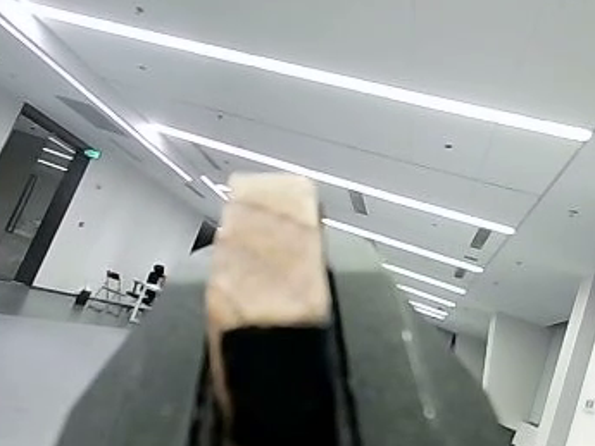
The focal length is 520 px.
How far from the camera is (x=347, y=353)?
0.064m

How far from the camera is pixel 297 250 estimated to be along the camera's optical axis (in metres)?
0.070

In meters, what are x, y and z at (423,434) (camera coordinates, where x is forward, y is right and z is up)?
(0.059, 0.014, -0.024)

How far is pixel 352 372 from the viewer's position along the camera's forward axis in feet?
0.204

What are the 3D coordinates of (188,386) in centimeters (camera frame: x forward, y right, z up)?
(6.0, -1.3, -1.9)

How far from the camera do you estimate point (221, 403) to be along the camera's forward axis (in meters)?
0.064

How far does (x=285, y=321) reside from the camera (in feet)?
0.201

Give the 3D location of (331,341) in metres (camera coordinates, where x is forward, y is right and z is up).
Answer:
(0.065, 0.004, -0.015)

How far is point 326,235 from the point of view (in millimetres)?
82

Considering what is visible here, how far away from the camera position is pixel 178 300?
2.78 inches

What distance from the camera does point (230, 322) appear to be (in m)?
0.061

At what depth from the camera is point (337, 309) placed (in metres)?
0.069
